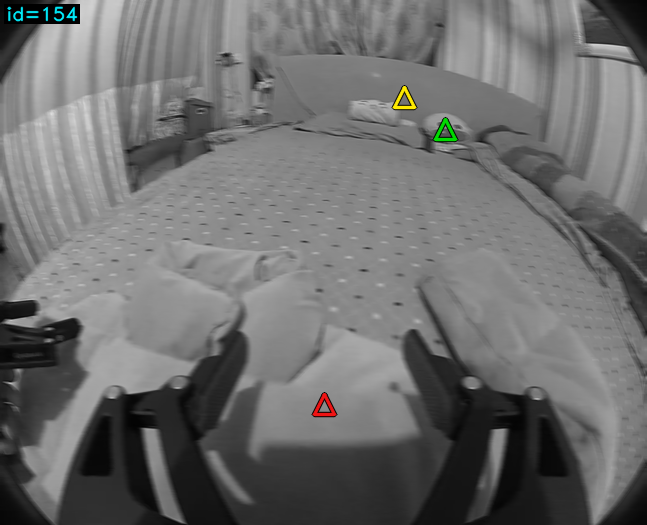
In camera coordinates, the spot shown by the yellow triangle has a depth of 123.7 centimetres.
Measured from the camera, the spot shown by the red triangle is 15.1 centimetres away.
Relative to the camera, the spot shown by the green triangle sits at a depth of 114.4 centimetres.
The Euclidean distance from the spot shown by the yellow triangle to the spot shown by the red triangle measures 167.2 centimetres.
